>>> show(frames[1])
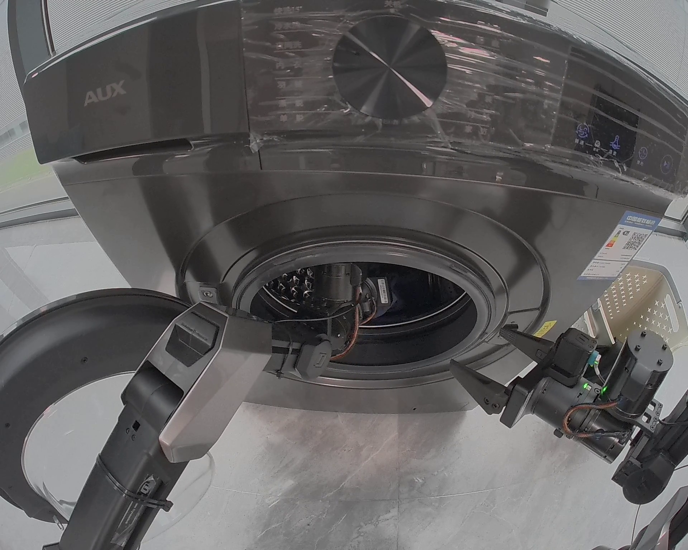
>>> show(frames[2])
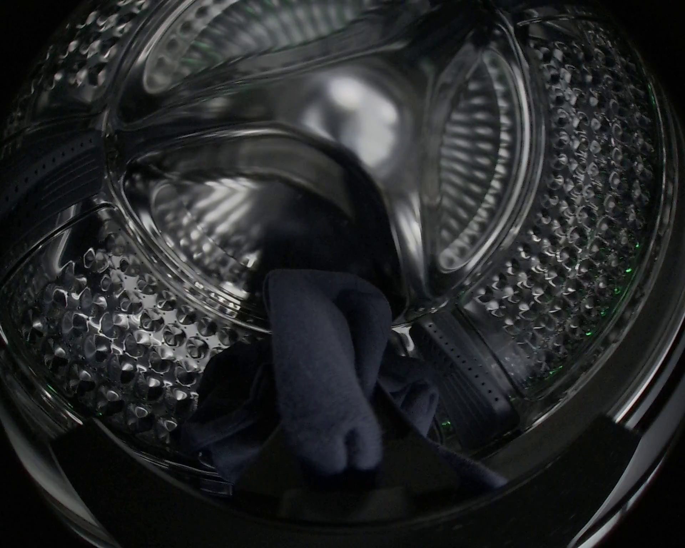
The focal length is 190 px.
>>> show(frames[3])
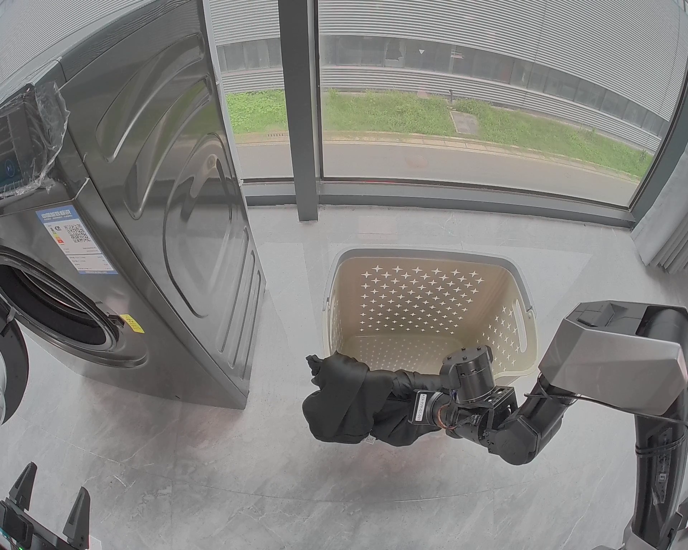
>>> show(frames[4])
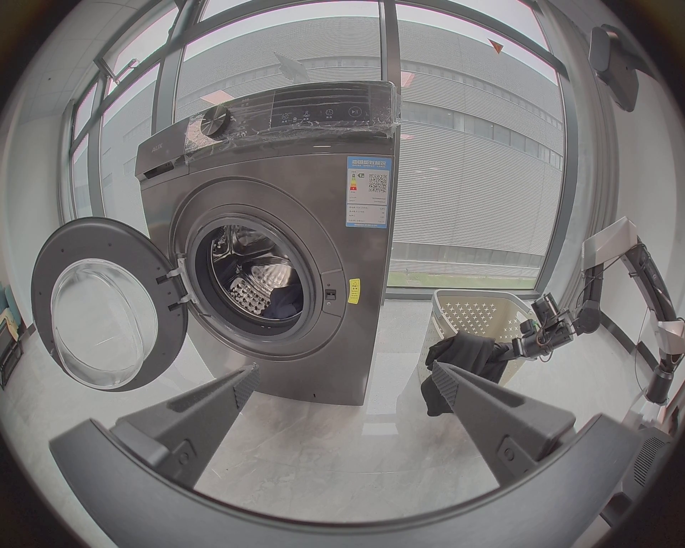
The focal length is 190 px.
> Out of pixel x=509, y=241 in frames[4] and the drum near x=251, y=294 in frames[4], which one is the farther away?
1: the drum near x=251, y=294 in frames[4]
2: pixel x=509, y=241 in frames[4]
2
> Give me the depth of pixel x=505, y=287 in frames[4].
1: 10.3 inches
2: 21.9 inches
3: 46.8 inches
3
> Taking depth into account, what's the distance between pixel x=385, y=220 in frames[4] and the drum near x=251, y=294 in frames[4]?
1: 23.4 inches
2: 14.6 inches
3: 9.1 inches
1
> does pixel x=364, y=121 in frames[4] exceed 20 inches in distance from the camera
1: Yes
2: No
2
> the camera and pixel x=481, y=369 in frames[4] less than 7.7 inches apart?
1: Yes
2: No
2
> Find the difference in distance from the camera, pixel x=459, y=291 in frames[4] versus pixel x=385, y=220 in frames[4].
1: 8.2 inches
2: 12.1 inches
2
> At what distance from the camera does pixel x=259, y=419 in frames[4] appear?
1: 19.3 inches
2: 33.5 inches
1
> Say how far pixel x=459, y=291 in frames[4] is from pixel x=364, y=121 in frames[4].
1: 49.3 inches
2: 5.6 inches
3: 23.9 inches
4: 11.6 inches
3
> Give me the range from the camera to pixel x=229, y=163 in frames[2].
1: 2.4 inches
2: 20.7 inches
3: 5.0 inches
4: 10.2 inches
3
